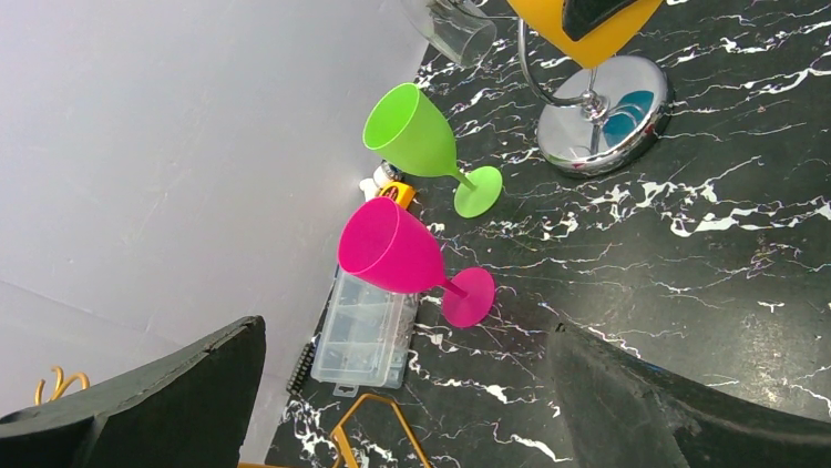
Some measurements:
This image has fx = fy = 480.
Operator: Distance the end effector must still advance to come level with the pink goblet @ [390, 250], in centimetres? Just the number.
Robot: 20.6
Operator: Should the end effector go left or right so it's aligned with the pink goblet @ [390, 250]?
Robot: left
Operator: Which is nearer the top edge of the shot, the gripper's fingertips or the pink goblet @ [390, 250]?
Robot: the pink goblet @ [390, 250]
